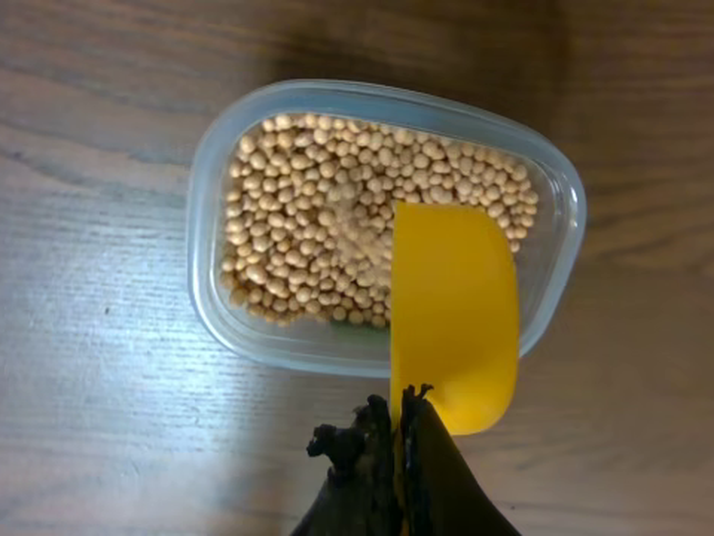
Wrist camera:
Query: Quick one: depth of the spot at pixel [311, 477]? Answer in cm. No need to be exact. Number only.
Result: 34
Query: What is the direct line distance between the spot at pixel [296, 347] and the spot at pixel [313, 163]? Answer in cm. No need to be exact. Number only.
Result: 8
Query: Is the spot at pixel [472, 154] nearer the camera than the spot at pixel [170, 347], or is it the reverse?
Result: spot at pixel [472, 154]
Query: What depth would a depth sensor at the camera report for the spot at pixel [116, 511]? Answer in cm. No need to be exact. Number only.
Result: 33
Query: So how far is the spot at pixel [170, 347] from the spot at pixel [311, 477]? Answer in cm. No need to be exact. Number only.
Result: 14
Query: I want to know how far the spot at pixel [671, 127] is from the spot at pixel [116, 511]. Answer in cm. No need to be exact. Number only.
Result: 43
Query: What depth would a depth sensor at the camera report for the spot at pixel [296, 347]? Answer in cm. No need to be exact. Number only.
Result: 21
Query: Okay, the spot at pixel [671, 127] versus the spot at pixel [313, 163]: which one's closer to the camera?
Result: spot at pixel [313, 163]
